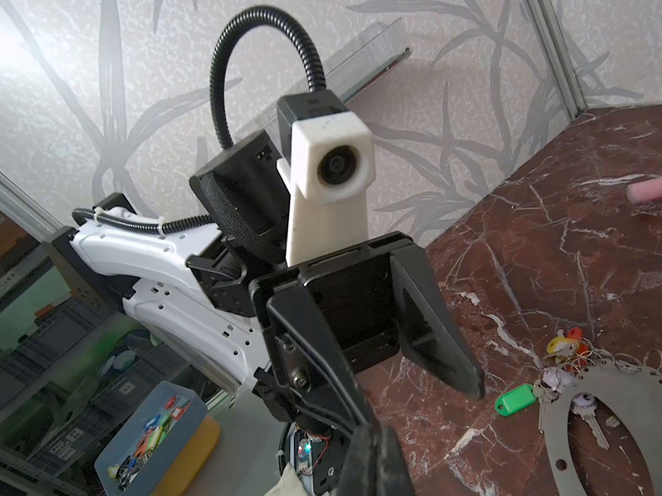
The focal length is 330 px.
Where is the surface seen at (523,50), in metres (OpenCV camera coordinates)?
(0.427, -0.410, 0.692)

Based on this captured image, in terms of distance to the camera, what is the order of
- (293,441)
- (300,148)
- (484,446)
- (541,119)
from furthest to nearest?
1. (541,119)
2. (293,441)
3. (484,446)
4. (300,148)

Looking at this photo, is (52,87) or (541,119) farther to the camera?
(541,119)

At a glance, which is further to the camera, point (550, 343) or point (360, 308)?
point (550, 343)

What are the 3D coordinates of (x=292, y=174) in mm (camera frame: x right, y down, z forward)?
(-17, -32, 158)

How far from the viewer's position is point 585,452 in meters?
0.276

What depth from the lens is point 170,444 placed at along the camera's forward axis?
2.067 ft

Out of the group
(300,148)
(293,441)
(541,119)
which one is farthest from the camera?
(541,119)

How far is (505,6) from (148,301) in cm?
82.9

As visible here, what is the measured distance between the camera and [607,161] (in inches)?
20.24

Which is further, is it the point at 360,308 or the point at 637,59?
the point at 637,59

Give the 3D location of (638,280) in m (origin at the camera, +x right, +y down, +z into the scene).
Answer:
(0.357, 0.035, 0.346)

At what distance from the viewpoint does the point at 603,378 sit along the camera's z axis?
0.295 metres

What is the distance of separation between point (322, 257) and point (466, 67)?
0.693 m

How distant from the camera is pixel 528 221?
543mm

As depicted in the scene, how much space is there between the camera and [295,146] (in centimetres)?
14.6

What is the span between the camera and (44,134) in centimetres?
67.1

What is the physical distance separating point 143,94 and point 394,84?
0.482 metres

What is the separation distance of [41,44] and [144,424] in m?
0.731

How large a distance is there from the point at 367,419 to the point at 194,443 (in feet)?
2.227

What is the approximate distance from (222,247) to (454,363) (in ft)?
0.847

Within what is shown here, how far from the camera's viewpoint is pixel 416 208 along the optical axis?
0.781 meters

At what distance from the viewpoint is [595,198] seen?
47.5 centimetres
